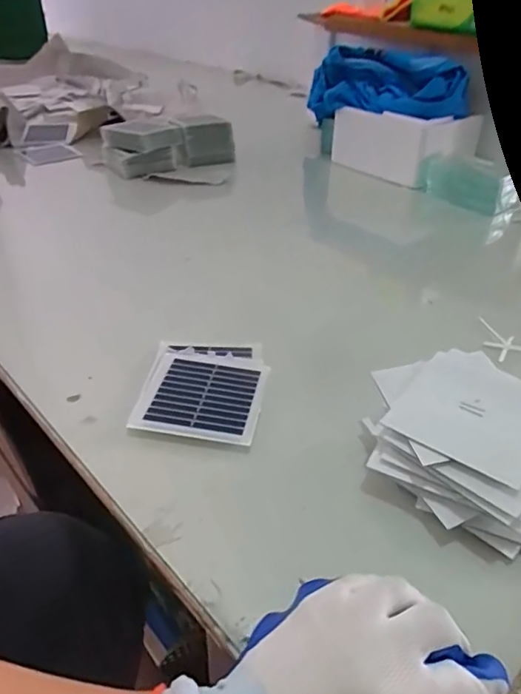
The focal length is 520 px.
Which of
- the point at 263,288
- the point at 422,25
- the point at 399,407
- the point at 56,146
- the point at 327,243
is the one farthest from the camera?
the point at 263,288

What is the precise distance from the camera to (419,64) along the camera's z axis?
858 mm

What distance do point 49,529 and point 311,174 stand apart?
0.971 metres

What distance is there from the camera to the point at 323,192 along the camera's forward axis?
41.62 inches

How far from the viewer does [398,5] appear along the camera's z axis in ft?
3.034

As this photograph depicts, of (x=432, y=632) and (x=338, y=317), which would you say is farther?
(x=338, y=317)

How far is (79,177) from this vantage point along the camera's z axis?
40.16 inches

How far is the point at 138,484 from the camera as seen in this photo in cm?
36.1

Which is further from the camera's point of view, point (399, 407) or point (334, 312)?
point (334, 312)

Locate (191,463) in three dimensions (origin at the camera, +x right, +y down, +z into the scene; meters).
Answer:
(-0.050, 0.084, 0.376)

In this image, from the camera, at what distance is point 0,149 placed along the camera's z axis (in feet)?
3.303

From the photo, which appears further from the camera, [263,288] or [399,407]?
[263,288]

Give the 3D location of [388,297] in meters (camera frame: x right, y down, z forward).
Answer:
(0.280, -0.108, 1.144)

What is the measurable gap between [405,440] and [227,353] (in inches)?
7.59

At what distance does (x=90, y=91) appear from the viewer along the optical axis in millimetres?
1396

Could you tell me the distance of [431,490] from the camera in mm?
329

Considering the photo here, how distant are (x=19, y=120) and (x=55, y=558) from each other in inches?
39.69

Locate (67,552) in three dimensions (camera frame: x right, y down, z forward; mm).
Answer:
(-126, 134, 342)

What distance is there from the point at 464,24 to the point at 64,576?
3.021 ft

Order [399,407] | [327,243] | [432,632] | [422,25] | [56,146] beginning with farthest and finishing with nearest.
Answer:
[327,243] → [56,146] → [422,25] → [399,407] → [432,632]

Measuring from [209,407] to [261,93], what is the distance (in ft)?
4.840

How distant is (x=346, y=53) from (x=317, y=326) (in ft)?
1.857

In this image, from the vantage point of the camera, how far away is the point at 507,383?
36.6 cm
